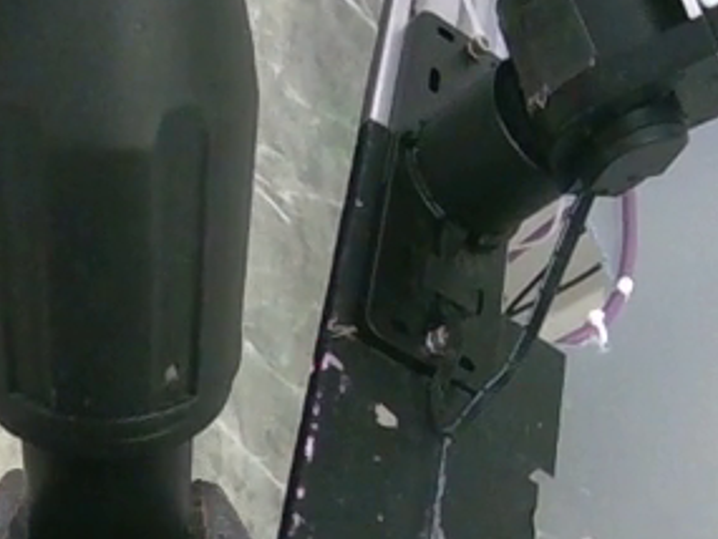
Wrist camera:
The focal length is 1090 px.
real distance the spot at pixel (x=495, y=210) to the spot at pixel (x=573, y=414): 10 centimetres
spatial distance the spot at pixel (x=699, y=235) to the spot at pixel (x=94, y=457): 60 centimetres
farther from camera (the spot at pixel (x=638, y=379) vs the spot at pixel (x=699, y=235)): The spot at pixel (x=699, y=235)
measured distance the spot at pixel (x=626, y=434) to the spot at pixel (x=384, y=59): 21 centimetres
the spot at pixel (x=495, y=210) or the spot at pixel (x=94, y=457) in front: The spot at pixel (x=94, y=457)
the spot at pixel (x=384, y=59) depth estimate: 55 centimetres
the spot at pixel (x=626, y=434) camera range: 53 centimetres
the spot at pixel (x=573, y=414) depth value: 52 centimetres
